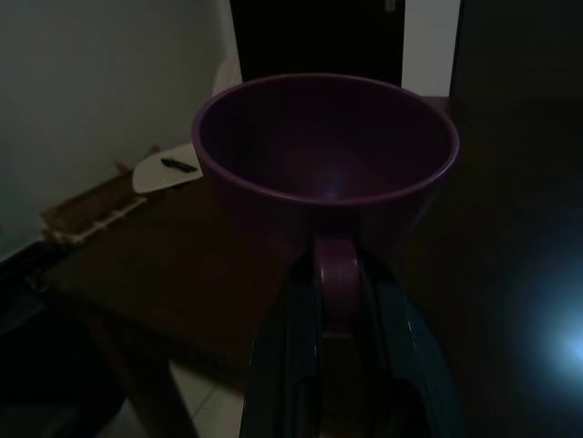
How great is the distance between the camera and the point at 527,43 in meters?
0.916

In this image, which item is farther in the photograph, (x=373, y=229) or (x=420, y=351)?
(x=373, y=229)

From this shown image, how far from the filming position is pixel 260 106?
0.555ft

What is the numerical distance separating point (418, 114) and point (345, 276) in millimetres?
89

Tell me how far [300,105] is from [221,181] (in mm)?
81

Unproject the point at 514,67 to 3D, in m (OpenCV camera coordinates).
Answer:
(0.572, -0.381, 0.950)

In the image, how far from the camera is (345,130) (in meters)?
0.177

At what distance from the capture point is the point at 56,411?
90.7 cm

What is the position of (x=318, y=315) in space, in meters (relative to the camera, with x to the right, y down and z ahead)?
(0.005, 0.021, 0.079)

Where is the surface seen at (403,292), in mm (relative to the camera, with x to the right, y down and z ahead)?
(26, 18, 86)

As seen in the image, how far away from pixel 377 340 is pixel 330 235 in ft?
0.130

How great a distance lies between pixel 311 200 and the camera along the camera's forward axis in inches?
3.96

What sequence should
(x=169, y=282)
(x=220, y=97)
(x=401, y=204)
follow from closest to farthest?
(x=401, y=204) → (x=220, y=97) → (x=169, y=282)

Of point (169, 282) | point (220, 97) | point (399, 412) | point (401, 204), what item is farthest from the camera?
point (169, 282)

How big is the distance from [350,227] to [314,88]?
91mm

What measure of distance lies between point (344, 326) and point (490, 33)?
1102 millimetres

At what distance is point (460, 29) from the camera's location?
0.970 metres

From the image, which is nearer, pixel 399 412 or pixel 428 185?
pixel 399 412

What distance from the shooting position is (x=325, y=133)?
0.181 meters

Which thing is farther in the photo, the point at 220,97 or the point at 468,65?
the point at 468,65

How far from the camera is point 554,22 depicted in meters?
0.875

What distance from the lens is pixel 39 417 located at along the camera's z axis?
89.4 centimetres
